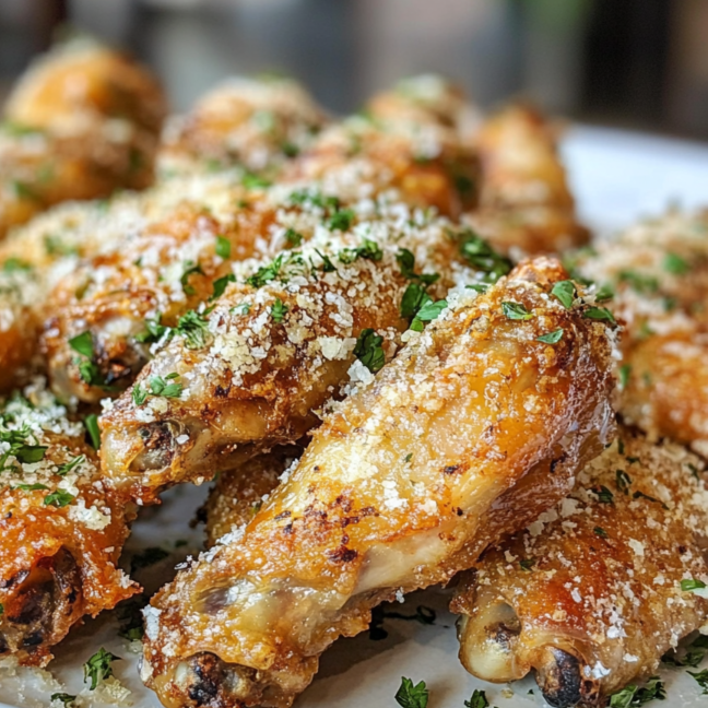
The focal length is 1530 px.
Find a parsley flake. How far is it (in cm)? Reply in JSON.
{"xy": [414, 700], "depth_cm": 22.9}
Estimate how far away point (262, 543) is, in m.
0.225
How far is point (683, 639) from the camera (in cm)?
24.0
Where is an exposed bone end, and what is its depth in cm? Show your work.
Pixel: (208, 689)
Edges: (151, 683), (257, 694)
Span in pixels = sqrt((257 - 151)^2 + (694 - 683)^2) = 107 px
Actual span ≈ 1.5 cm
Depth = focal length * actual span / span in pixels = 1530 * 1.5 / 107 = 21.4 cm
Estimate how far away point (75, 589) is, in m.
0.234
